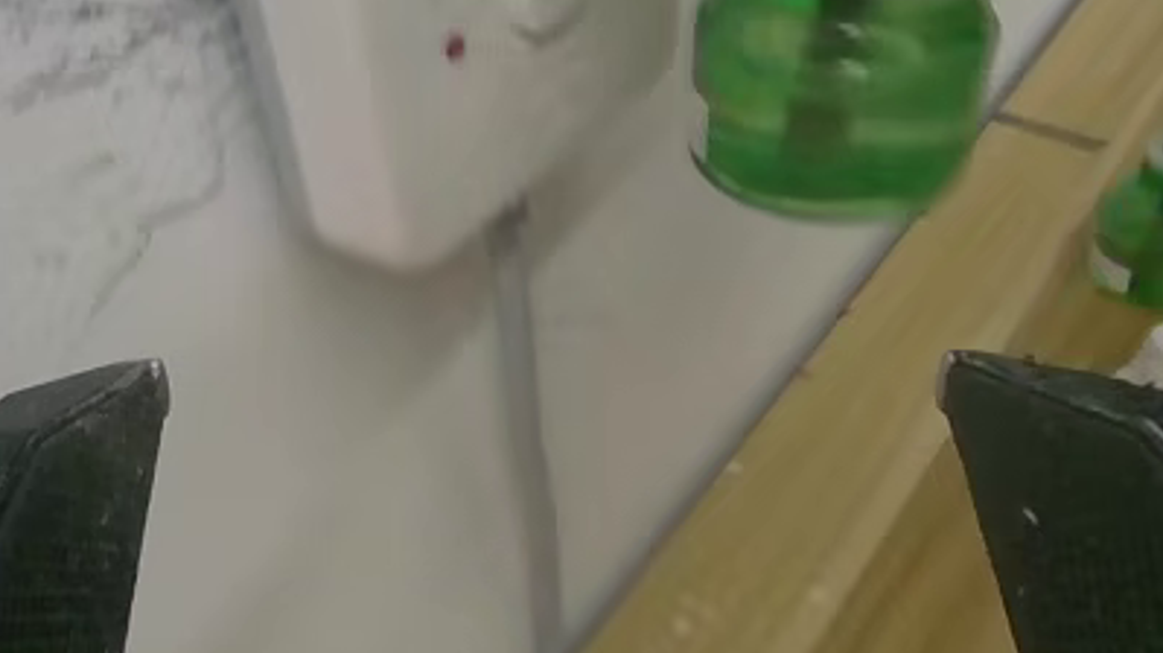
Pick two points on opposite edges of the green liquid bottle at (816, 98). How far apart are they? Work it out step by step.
True size ~ 4.4 cm
Opposite edges: (699, 91), (981, 110)
Size in the image = sqrt((981 - 699)**2 + (110 - 91)**2) = 283 px
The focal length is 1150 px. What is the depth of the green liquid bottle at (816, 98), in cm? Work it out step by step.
Depth = focal length * true size / size in the image = 1150 * 4.4 / 283 = 17.9 cm
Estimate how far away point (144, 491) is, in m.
0.096
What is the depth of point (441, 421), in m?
0.243
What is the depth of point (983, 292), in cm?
41.8
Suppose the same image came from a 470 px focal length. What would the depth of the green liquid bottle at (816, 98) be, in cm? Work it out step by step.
Depth = focal length * true size / size in the image = 470 * 4.4 / 283 = 7.3 cm
